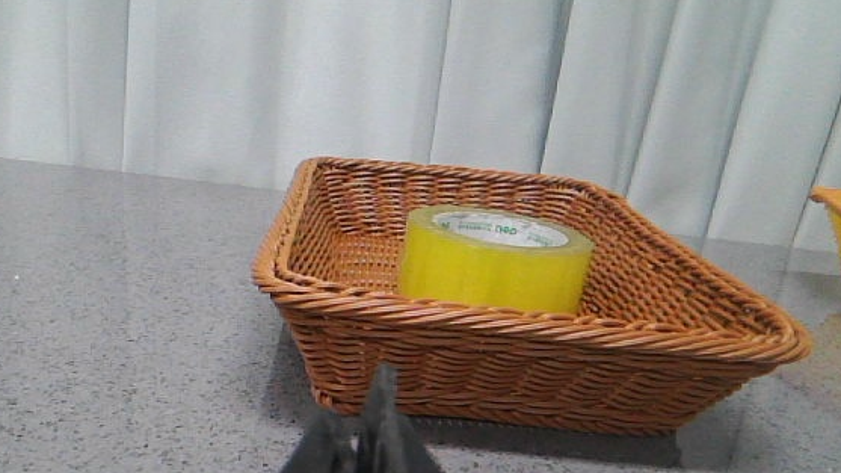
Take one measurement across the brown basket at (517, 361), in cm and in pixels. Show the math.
Actual span ≈ 24.0 cm
Edges: (252, 278), (793, 319)
Span in pixels = √((793 - 252)² + (319 - 278)²) = 543 px
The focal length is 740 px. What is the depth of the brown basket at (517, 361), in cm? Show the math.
Distance = focal length × actual span / span in pixels = 740 × 24.0 / 543 = 32.7 cm
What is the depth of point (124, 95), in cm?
75.0
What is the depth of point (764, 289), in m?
0.627
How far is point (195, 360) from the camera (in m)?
0.379
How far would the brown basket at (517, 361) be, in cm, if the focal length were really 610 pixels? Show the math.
Distance = focal length × actual span / span in pixels = 610 × 24.0 / 543 = 27.0 cm
